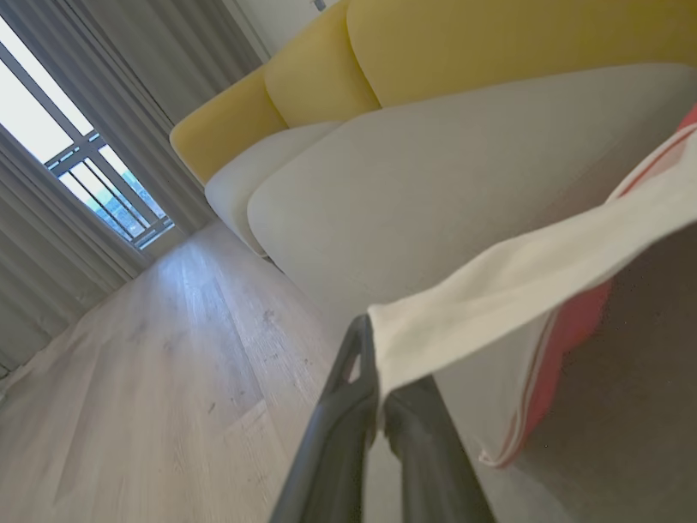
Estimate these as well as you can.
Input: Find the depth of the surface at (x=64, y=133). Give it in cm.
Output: 307.3 centimetres from the camera.
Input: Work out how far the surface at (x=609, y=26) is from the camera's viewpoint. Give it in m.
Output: Around 0.651 metres.
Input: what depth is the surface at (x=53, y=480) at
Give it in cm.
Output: Roughly 134.3 centimetres from the viewpoint.
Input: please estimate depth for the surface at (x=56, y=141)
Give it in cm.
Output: 307.1 centimetres from the camera.
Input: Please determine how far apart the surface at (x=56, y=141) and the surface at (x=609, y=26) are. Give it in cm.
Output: It's about 346.9 centimetres.
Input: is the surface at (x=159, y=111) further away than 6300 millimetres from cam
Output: No.
